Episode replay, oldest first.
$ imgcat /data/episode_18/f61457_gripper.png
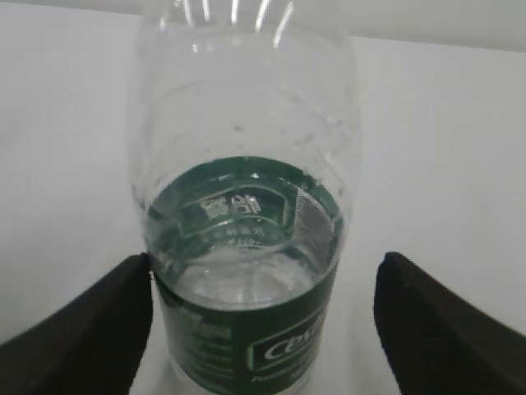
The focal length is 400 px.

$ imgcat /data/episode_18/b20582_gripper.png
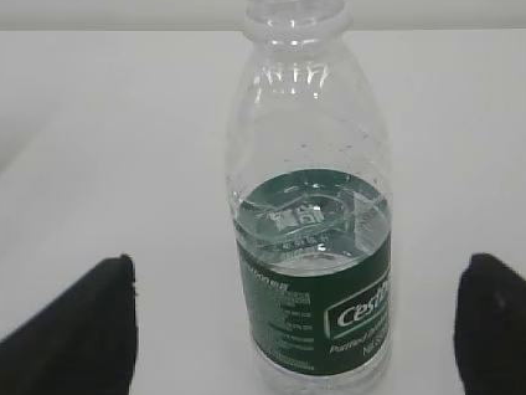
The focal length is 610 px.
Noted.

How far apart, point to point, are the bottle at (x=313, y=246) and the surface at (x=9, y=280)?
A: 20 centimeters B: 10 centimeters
A
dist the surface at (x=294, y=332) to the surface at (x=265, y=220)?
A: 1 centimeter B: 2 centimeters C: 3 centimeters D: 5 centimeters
D
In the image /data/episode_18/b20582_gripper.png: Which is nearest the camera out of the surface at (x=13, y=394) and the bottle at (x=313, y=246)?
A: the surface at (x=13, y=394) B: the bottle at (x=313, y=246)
A
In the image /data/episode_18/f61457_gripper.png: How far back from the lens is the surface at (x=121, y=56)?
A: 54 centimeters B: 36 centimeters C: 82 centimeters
B
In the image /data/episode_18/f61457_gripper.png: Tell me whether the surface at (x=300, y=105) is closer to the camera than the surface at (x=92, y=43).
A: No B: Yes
B
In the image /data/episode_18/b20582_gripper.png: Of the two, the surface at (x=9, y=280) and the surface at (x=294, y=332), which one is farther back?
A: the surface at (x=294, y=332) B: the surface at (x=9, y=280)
B
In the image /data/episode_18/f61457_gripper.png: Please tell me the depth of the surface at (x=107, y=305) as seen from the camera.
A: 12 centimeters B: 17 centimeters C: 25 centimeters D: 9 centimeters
D
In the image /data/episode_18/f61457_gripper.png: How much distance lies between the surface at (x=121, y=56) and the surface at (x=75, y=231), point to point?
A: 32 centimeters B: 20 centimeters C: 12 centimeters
B
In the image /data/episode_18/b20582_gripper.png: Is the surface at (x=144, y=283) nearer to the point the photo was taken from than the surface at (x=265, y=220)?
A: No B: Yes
A
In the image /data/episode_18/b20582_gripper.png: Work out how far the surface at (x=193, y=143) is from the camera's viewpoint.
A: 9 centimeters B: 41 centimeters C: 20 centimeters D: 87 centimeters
B
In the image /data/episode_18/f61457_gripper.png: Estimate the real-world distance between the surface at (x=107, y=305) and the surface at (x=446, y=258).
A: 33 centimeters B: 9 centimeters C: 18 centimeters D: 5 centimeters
C
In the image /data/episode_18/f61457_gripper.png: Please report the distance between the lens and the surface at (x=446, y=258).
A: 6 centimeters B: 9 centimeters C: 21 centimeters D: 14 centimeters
C
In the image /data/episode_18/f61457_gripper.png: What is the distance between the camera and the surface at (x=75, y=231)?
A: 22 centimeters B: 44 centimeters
A
